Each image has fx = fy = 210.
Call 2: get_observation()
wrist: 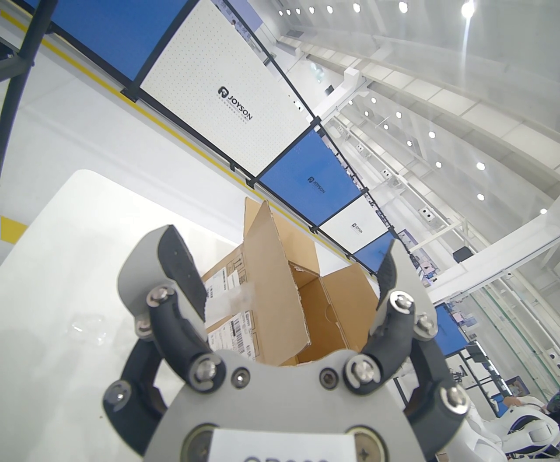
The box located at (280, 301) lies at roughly 11.0 inches from the camera.
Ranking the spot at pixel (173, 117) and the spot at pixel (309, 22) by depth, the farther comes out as the spot at pixel (309, 22).
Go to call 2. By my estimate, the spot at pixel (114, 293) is 13.3 inches from the camera.
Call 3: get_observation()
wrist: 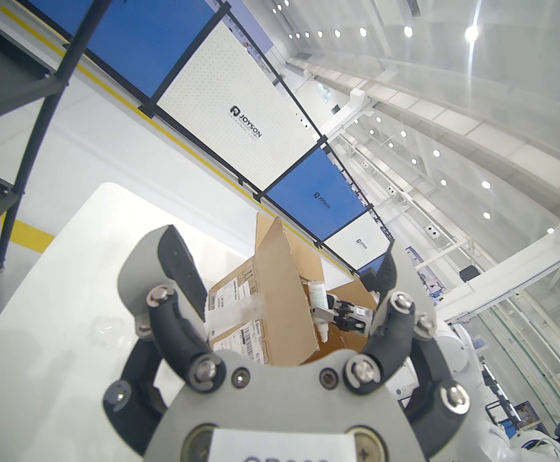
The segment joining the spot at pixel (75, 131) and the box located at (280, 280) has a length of 68.2 inches.
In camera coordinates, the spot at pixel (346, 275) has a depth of 163.6 inches.
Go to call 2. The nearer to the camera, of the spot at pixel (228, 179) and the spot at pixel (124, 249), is the spot at pixel (124, 249).
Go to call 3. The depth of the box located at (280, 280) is 13.4 inches.
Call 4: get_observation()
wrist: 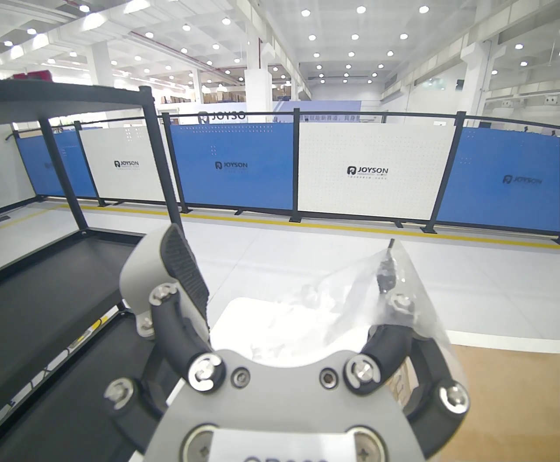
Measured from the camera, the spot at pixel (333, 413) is 2.0 inches away.
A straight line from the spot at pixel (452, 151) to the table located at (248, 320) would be 94.2 inches long.
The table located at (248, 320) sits 18.0 inches from the camera.
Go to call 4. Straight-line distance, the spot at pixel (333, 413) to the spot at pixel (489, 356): 10.7 inches.
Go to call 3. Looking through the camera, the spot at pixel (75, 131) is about 48.0 inches away.
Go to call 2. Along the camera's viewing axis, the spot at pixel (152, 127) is 73.0 inches out.
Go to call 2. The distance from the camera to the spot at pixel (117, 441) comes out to 9.3 inches.
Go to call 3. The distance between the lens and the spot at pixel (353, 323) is 16.9 inches.
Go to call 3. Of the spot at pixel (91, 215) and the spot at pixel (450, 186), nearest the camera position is the spot at pixel (91, 215).
